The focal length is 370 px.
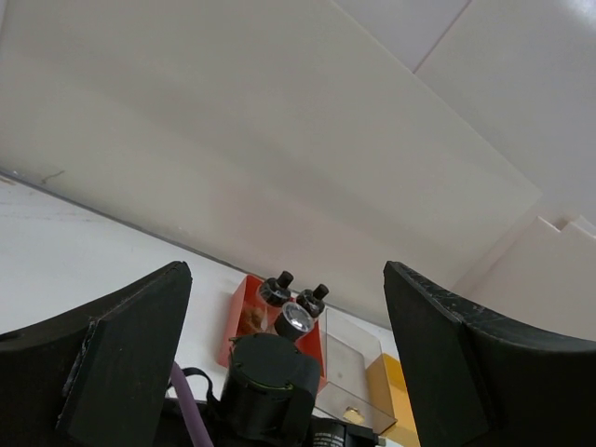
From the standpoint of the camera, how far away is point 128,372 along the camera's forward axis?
0.093 m

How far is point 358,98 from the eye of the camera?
71.4 centimetres

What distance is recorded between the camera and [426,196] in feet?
2.881

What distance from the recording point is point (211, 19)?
1.935ft

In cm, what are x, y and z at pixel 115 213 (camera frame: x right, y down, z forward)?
(-37.6, -3.1, 73.7)

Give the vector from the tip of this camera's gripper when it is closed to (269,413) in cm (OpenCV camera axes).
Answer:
(-1.6, 11.2, 10.3)

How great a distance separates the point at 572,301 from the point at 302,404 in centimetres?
86.3

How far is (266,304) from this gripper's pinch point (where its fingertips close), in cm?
53.5

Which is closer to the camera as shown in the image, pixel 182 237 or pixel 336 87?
pixel 336 87

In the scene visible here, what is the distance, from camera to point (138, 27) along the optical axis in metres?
0.575

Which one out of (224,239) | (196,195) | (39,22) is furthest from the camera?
(224,239)

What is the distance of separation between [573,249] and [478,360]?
1.019m

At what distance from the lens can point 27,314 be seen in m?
0.473

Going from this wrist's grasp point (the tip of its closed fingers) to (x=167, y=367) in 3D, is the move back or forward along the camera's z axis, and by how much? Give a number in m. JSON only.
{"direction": "back", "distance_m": 0.028}

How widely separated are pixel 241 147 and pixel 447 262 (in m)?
0.655

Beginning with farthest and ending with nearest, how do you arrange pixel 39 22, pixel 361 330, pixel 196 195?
pixel 361 330 > pixel 196 195 > pixel 39 22

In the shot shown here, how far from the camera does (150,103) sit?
0.640m

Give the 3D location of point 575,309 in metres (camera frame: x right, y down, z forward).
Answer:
(0.631, 0.186, 0.829)

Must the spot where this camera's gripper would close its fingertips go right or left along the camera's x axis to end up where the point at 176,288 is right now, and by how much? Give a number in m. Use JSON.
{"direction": "left", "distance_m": 0.039}

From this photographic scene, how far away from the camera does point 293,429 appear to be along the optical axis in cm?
26.3

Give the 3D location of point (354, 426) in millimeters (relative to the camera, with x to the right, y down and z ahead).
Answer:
(46, 170, 313)

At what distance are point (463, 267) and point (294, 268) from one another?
498 millimetres

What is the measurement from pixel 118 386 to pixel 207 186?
0.689 metres

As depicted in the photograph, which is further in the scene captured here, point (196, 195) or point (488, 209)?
point (488, 209)

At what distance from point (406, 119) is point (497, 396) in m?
0.761

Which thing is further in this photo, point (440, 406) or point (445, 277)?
point (445, 277)

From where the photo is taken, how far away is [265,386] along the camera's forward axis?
0.797ft
